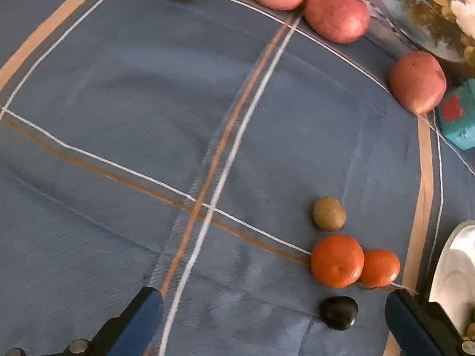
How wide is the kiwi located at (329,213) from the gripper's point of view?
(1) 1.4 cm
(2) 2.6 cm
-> 2
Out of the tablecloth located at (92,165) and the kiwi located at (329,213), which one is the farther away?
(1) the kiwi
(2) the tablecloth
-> 1
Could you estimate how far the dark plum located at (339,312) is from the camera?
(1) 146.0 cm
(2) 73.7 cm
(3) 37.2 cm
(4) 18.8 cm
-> 4
